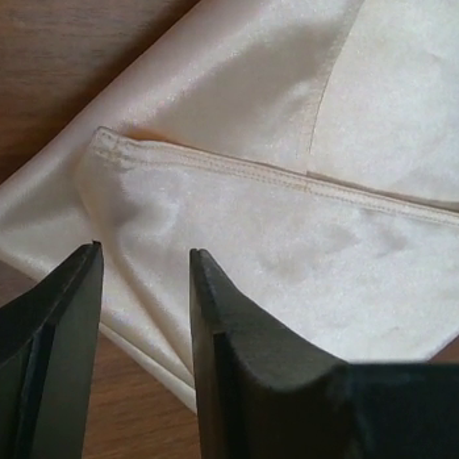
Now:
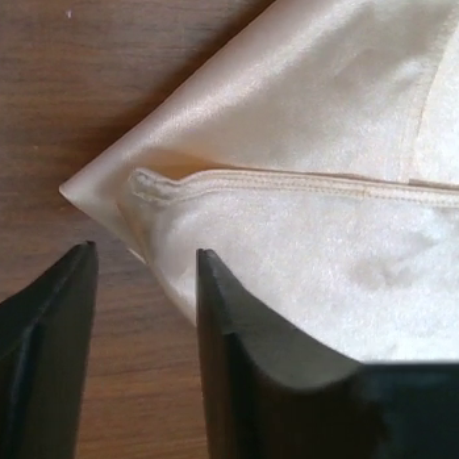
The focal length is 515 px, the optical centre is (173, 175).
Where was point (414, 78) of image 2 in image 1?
[305, 98]
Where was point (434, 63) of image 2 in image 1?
[323, 84]
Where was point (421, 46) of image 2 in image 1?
[311, 69]
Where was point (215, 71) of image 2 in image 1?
[110, 101]
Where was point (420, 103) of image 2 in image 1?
[311, 120]
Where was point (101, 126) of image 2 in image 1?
out of view
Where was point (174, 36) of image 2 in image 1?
[69, 62]
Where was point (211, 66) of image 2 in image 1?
[106, 96]
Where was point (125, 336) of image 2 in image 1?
hidden
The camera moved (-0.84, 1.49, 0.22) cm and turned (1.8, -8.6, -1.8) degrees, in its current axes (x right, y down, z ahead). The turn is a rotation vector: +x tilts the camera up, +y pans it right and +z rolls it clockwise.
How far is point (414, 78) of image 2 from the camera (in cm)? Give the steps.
Same point in image 1: (305, 98)
Lens distortion: small
With the camera's turn undone = (305, 98) rotated by (-1.8, 8.6, 1.8) degrees = (393, 117)
Disparity in y = 117 − 78 = 39 px
Pixels from centre = 117 − 175 = -58 px
Depth = (focal length × move down − pixels from centre × move ahead) / disparity = (515 × 1.49 − (-58) × 0.22) / 39 = (767.35 − (-12.76)) / 39 = 780.11 / 39 = 20.0 cm
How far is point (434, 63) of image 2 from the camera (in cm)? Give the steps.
Same point in image 1: (323, 84)
Lens distortion: small
With the camera's turn undone = (323, 84) rotated by (-1.8, 8.6, 1.8) degrees = (413, 102)
Disparity in y = 102 − 63 = 39 px
Pixels from centre = 102 − 175 = -73 px
Depth = (focal length × move down − pixels from centre × move ahead) / disparity = (515 × 1.49 − (-73) × 0.22) / 39 = (767.35 − (-16.06)) / 39 = 783.41 / 39 = 20.1 cm
